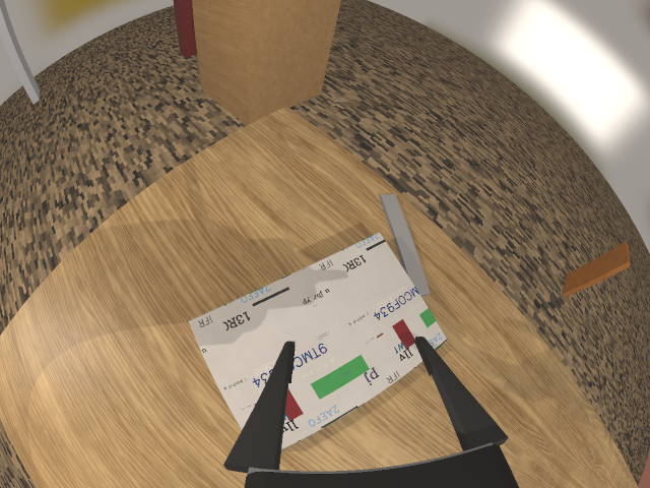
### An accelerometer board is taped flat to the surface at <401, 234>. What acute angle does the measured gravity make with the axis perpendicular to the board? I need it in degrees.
approximately 1°

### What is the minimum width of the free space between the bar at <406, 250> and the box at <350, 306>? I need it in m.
approximately 0.006 m

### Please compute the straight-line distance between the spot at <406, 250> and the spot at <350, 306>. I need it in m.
approximately 0.108 m

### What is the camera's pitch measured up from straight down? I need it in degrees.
approximately 27°

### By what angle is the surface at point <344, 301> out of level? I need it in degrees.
approximately 0°

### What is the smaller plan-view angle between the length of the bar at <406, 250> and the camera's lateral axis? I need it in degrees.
approximately 78°

